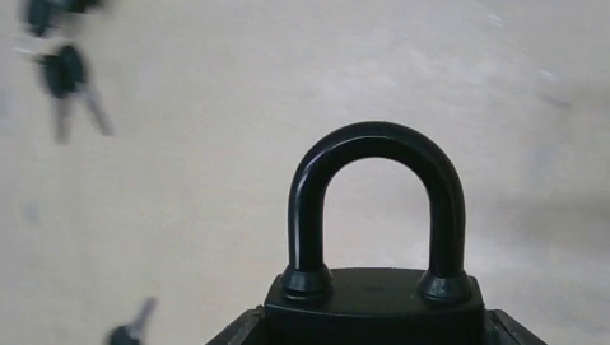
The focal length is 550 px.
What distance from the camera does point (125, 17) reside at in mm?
302

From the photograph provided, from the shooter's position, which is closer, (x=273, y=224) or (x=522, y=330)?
(x=522, y=330)

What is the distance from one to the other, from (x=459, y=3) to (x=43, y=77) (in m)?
0.242

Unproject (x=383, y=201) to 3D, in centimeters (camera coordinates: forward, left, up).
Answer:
(23.3, -3.4, -1.3)

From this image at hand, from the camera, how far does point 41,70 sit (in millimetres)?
336

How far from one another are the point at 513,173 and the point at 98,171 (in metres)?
0.244

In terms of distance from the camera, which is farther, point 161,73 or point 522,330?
point 161,73

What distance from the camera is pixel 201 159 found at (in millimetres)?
291

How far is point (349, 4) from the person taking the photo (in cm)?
22.5

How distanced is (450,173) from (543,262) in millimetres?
103

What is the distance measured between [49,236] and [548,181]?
32.5 cm

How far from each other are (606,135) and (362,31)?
102 millimetres

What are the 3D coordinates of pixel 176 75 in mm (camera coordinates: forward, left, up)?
(290, 62, 47)

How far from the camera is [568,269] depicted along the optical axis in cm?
19.2

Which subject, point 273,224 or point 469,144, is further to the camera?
point 273,224

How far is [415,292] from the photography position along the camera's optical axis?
0.128m

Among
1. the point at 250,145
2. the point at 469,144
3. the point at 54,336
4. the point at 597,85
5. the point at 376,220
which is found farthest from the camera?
the point at 54,336

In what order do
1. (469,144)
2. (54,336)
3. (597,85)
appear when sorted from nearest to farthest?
1. (597,85)
2. (469,144)
3. (54,336)

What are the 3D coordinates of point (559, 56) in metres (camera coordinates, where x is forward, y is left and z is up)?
(0.181, -0.087, 0.040)

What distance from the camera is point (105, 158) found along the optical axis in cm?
33.7

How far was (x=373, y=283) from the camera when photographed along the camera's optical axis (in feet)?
0.443

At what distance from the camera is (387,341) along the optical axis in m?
0.118

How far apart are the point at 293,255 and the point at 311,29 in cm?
13.3
